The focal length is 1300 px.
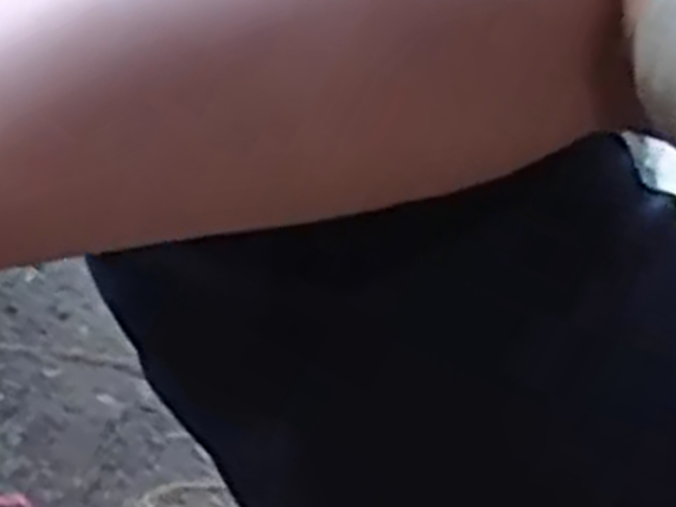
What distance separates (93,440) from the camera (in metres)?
0.70

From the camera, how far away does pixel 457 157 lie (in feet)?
1.12

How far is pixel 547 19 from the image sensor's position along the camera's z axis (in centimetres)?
32.6

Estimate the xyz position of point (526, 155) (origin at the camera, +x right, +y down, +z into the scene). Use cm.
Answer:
(4.8, -2.5, 34.7)

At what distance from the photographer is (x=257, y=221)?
0.33 metres

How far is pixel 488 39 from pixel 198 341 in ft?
0.42

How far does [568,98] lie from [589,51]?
13 mm

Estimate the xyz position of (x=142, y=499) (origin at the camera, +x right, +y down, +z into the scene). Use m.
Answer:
(-0.104, 0.131, 0.677)

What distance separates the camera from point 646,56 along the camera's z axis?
0.30 metres

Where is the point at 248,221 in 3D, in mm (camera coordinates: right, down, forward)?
(-23, -8, 330)

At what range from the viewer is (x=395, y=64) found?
1.065 feet

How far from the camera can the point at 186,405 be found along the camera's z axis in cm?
42.1

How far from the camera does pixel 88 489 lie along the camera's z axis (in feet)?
2.25

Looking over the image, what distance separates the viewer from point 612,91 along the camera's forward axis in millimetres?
342
